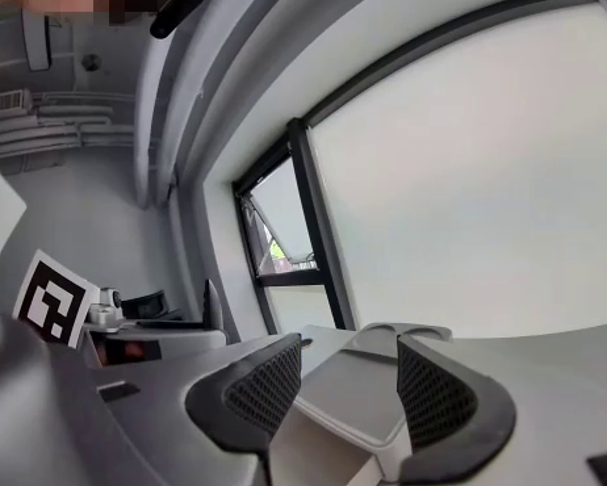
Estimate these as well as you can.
**Which one is farther, camera-wise: the spot at pixel (266, 210) or the spot at pixel (360, 285)?**
spot at pixel (266, 210)

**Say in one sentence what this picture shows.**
A wide-angle view from a gripper with two black, textured fingers shows a pale grey tray-like object in front of a large, dark-framed window with a pale covering.

**camera to the spot at pixel (175, 196) distance pls
Use metres.**
1.970

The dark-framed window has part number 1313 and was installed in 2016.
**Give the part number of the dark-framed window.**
Part number 1313

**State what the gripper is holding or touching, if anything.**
The gripper's fingers are open and don't appear to be holding anything.

**If you stretched a string from the spot at pixel (360, 285) straight to the spot at pixel (266, 210), how long would it be, in metres?**
1.100

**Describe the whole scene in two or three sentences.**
Two black gripper fingers with textured inner pads reach in from the bottom of a distorted wide-angle view, with a pale grey tray-like object between and beyond them. On the left are a white card with a black square marker, a surface with a small white device on it, and a grey wall with pipes running along it and the ceiling. A dark-framed window with a small tilted-open pane and a large pale panel fills much of the middle and right.

**With the point near (352, 393) as zero, what's the depth of the spot at pixel (421, 329), in metres?**
0.078

